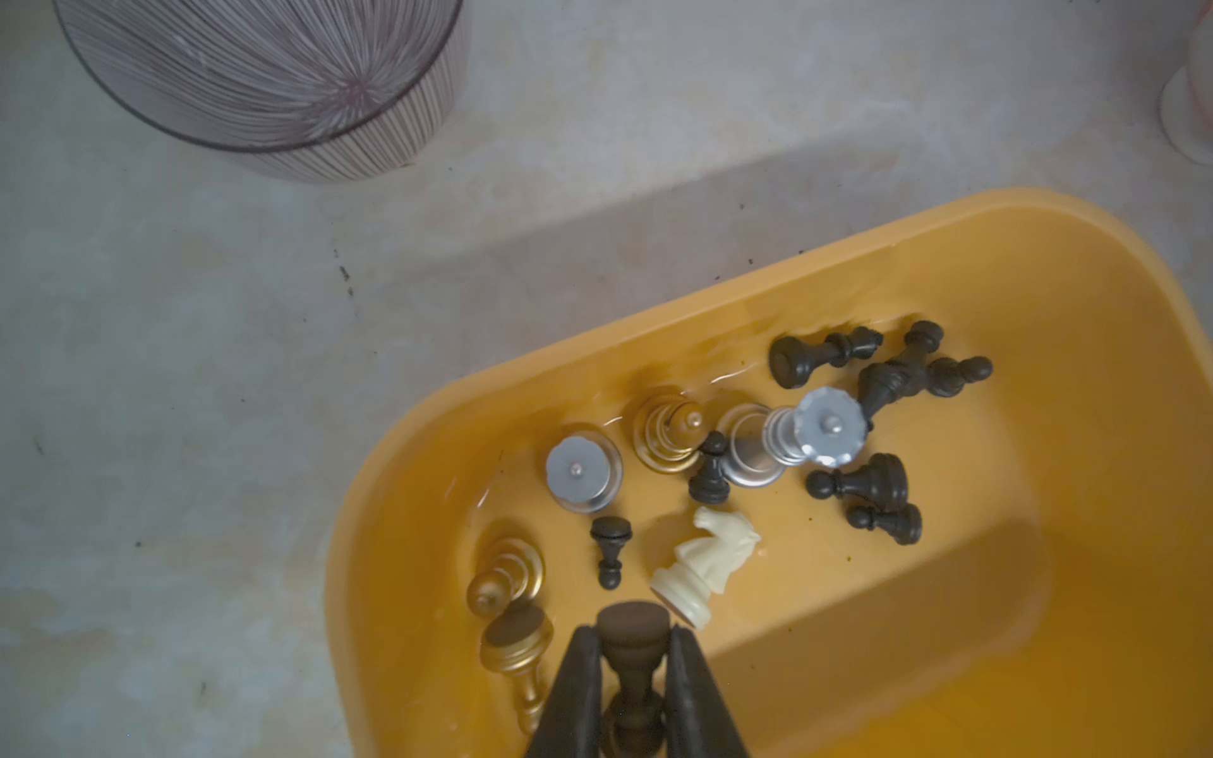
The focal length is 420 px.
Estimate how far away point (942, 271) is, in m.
0.146
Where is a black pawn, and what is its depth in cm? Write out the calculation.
Position in the image: (613, 530)
Endpoints: (608, 516), (619, 583)
Size in pixels = √((619 − 608)² + (583 − 516)²) = 68 px
Actual size ≈ 2.4 cm
Distance from the camera = focal length × actual size / size in pixels = 420 × 2.4 / 68 = 14.8 cm
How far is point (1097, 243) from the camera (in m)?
0.119
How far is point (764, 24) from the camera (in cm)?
19.2
